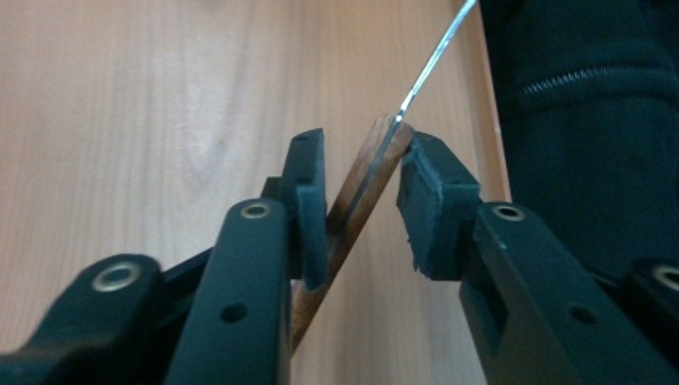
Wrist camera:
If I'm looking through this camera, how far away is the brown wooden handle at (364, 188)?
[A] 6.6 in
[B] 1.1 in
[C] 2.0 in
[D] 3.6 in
D
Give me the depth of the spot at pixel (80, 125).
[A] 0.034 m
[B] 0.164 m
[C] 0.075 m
B
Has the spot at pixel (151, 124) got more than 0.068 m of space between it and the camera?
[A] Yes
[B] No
A
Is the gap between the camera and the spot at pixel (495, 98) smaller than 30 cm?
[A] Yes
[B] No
A
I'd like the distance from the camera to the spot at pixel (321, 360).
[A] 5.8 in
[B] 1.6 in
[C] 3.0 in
A
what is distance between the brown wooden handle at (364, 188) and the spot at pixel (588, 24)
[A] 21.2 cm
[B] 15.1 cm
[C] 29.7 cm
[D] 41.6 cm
B
